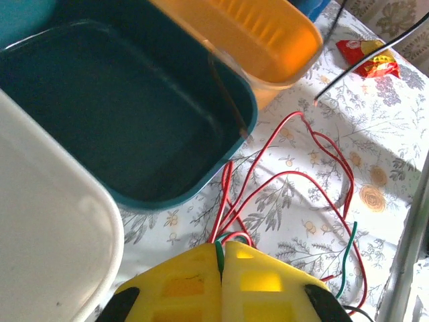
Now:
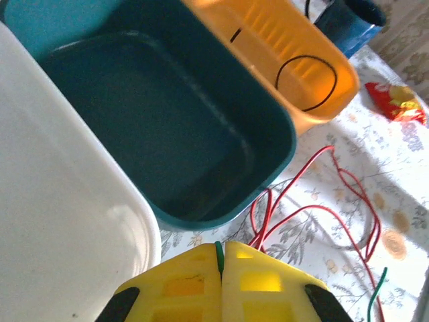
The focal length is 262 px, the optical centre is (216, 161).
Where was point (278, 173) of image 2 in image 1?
[240, 143]
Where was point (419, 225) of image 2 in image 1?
[397, 177]
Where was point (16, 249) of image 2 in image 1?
out of view
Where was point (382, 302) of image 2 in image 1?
[362, 254]
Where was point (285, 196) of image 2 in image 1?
[259, 166]
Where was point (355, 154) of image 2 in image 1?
[329, 116]
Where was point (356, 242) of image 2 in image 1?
[333, 202]
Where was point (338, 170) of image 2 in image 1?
[312, 133]
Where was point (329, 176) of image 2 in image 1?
[303, 141]
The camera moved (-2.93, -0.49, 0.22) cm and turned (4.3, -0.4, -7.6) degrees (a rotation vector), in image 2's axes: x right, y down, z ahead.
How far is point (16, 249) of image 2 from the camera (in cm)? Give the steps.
In image 1: out of view, so can't triangulate
Depth: about 17.9 cm
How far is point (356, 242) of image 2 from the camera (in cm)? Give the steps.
In image 1: (333, 202)
Lens distortion: small
Without the rotation = (333, 202) rotated by (-4.3, 0.4, 7.6) degrees = (329, 238)
Shift in x = 329 - 356 = -27 px
Pixels from centre = 329 - 216 = 113 px
Depth = (focal length * move right - pixels from centre * move ahead) / shift = (262 * (-2.93) - 113 * 0.22) / (-27) = (-767.66 - 24.86) / (-27) = -792.52 / (-27) = 29.4 cm
